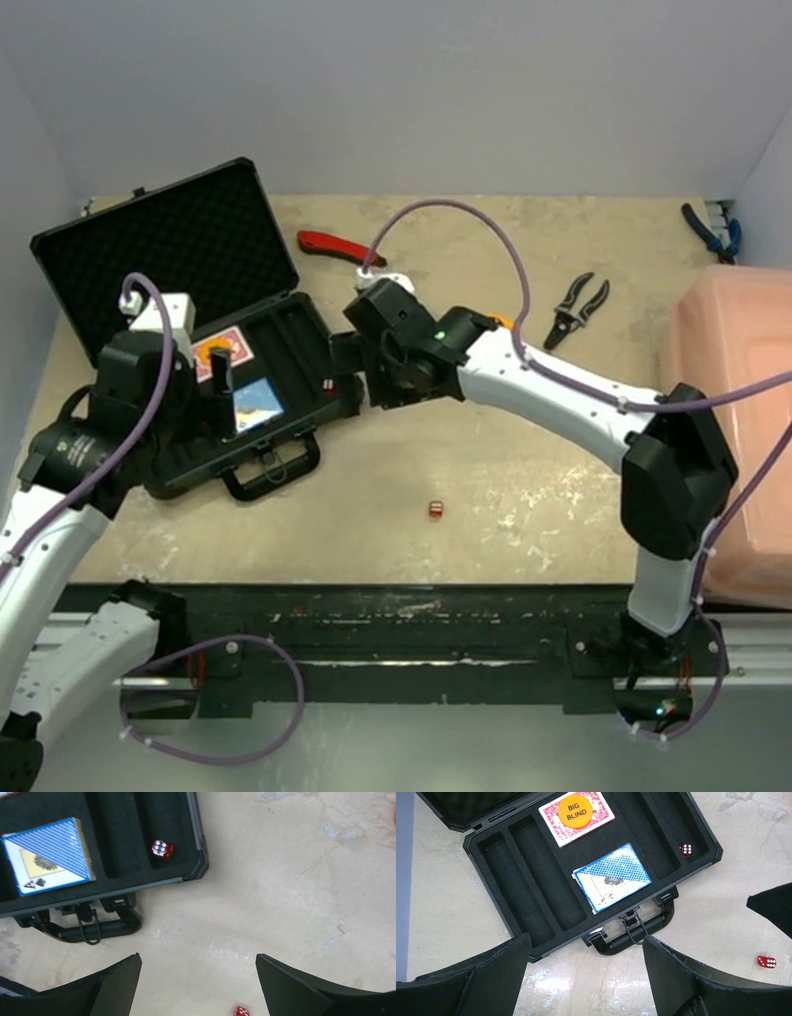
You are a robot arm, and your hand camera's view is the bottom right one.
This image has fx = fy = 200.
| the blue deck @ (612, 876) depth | 282 millimeters |
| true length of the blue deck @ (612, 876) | 92 millimeters |
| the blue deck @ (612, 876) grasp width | 65 millimeters |
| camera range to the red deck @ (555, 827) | 287 millimeters |
